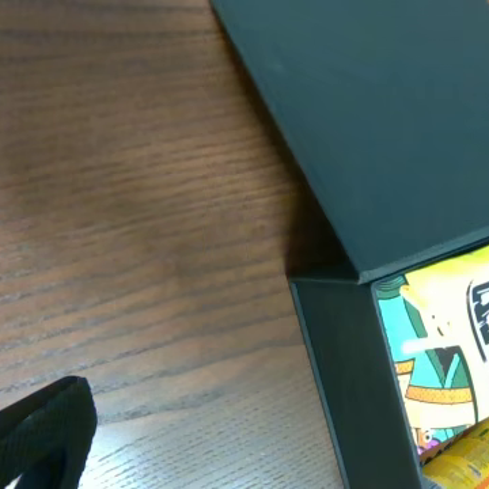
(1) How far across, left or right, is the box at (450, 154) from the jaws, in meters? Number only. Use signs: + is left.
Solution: -0.081
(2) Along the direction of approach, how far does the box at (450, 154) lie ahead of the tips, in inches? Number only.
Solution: 6.0
